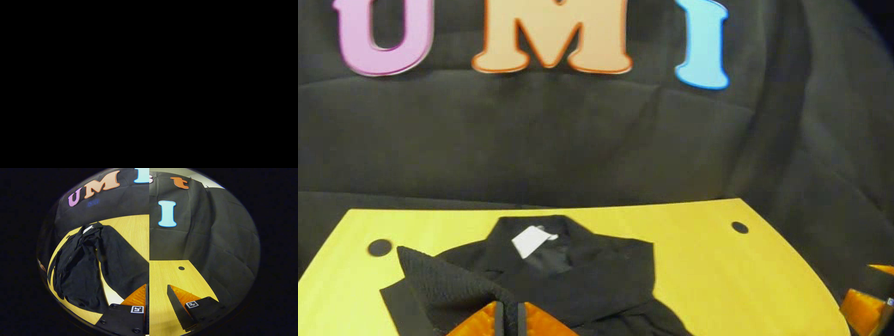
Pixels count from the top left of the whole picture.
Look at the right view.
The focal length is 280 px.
Between the small white tag @ [532, 241] and the black garment @ [618, 305], the distance is 0.189 m.
The camera sees the black garment @ [618, 305] at a depth of 0.320 m.
In camera coordinates, the small white tag @ [532, 241] has a depth of 0.425 m.
A string stretched from point [656, 52] to point [672, 183] would measure 0.349 m.
